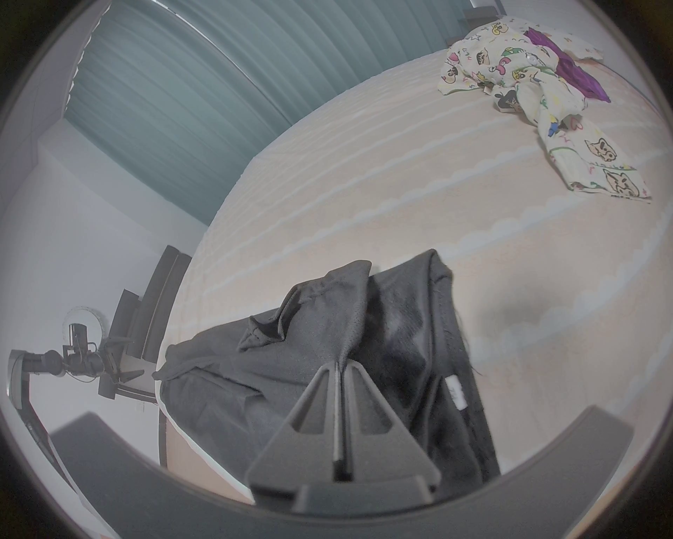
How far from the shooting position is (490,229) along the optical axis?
112 millimetres

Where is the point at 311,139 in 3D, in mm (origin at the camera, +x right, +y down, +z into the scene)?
(-73, -393, 472)

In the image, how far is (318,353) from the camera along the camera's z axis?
0.131m

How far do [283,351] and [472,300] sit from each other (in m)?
0.155

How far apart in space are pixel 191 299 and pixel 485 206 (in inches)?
24.93

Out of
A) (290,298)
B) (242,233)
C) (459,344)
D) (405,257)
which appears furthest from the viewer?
(242,233)

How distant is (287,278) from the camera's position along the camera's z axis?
21.6 cm

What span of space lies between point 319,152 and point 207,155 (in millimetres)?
1648

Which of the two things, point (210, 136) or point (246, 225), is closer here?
point (246, 225)

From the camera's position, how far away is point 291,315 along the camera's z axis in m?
0.167

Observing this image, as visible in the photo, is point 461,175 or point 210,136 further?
point 210,136

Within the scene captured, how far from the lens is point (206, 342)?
0.216 meters

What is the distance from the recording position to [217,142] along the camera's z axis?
119.1 centimetres

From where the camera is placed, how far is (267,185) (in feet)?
1.523

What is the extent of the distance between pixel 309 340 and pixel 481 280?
135 mm

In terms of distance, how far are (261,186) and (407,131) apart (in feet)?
1.434

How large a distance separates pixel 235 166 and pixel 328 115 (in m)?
1.320

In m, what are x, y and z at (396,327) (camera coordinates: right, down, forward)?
(0.037, 0.035, 0.106)

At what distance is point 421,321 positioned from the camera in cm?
9.9

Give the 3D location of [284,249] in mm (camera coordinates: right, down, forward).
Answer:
(-74, -29, 252)

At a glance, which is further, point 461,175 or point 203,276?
point 203,276

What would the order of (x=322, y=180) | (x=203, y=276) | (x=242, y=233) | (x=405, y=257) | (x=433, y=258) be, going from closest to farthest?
(x=433, y=258), (x=405, y=257), (x=322, y=180), (x=242, y=233), (x=203, y=276)

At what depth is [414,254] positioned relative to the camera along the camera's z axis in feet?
0.462
